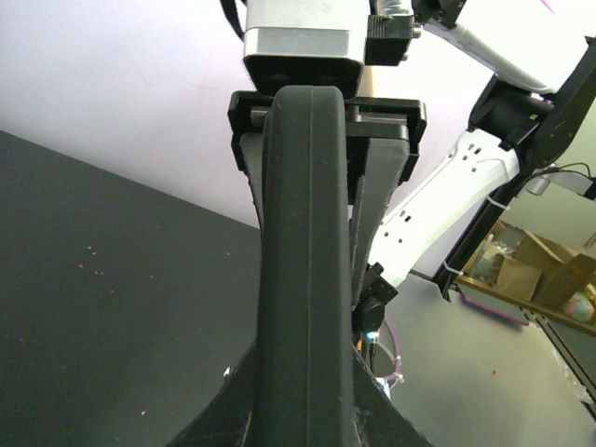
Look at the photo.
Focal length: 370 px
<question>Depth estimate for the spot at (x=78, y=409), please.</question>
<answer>Approx. 322 mm</answer>
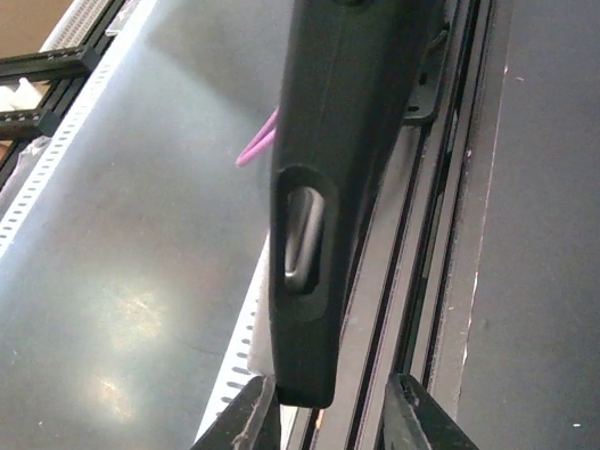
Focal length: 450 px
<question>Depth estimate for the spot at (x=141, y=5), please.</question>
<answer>Approx. 714 mm</answer>
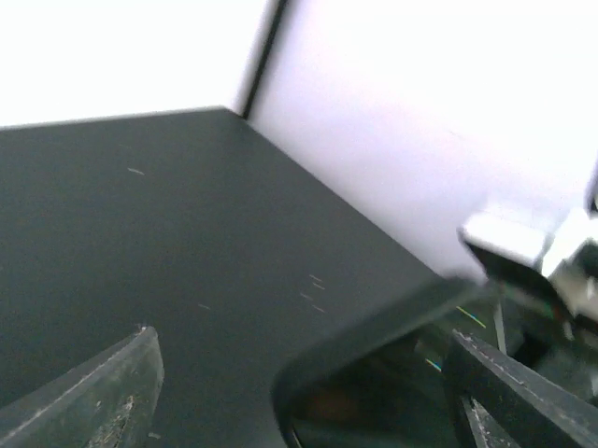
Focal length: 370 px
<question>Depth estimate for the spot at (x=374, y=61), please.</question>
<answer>Approx. 639 mm</answer>
